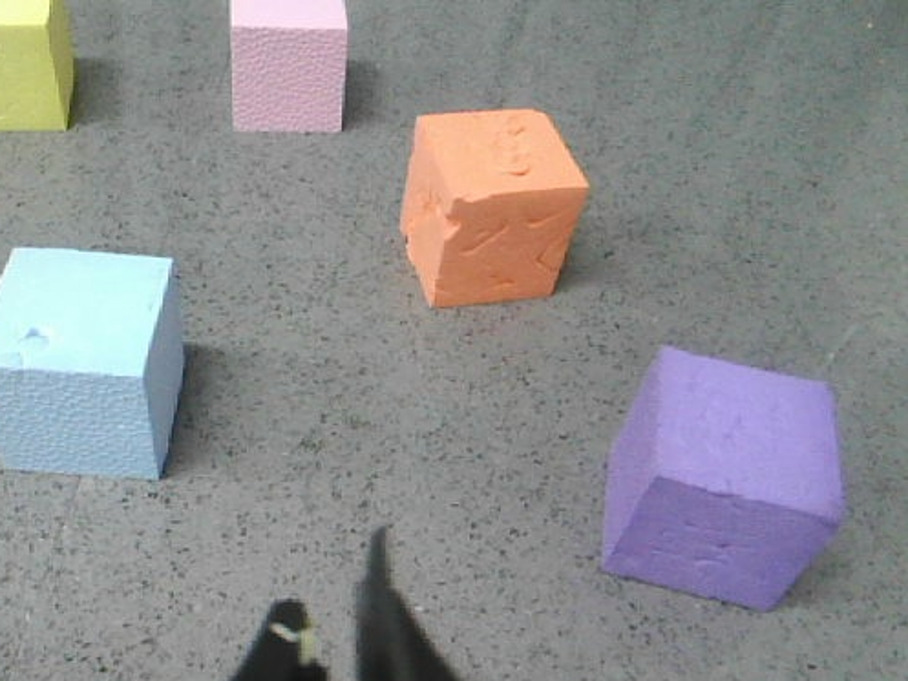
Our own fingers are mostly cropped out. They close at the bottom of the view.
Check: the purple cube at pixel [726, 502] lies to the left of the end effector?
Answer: No.
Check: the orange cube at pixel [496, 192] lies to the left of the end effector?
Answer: No.
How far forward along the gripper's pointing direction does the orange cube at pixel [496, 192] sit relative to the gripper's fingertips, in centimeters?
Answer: 28.1 centimeters more.
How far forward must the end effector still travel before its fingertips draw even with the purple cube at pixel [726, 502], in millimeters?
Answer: 158 millimeters along the approach axis.
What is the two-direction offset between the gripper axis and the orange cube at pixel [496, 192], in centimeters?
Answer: Go 6.6 centimeters right and 2.7 centimeters up.
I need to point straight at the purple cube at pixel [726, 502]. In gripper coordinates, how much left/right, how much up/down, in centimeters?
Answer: Move 12.2 centimeters right and 5.4 centimeters down.
